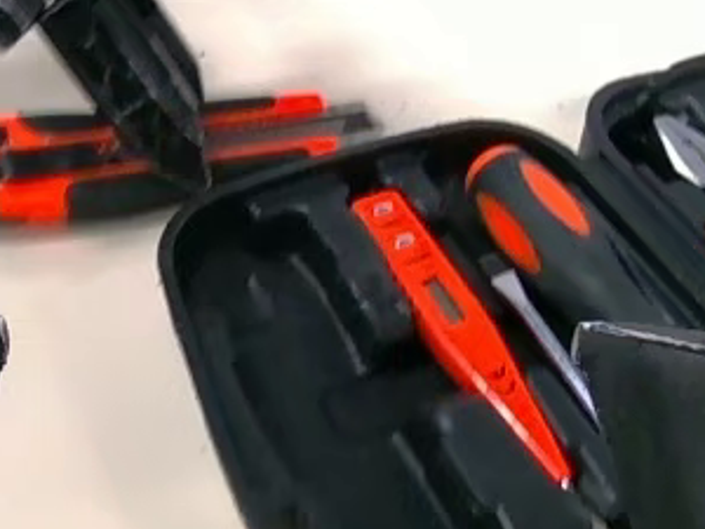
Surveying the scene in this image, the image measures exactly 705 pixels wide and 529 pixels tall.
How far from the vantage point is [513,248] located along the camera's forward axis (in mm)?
265

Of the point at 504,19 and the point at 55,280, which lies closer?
the point at 55,280

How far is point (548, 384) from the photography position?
23.9 cm

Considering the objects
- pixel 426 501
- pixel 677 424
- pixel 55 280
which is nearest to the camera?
pixel 677 424

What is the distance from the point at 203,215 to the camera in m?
0.248

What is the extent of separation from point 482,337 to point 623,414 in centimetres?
14.5

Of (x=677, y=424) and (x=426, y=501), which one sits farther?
(x=426, y=501)

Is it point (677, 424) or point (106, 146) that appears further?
point (106, 146)

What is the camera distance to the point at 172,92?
26.2 cm

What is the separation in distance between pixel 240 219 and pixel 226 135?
48 mm

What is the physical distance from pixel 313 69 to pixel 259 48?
2.3cm

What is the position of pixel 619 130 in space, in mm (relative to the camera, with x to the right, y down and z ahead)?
(82, -41, 303)

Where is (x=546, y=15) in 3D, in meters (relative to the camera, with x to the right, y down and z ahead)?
(0.076, -0.099, 0.387)

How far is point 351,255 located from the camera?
0.255m

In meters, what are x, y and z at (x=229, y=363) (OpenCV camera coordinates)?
(-0.032, 0.025, 0.236)

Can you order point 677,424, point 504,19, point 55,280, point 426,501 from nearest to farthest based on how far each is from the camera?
point 677,424 → point 426,501 → point 55,280 → point 504,19

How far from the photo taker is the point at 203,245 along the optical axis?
9.88 inches

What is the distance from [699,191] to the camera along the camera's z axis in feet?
0.927

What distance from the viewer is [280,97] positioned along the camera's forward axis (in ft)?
1.019

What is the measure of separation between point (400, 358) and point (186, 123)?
0.296 feet

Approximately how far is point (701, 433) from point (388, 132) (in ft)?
0.832

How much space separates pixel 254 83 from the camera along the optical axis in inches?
13.40

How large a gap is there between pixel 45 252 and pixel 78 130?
3.8 centimetres
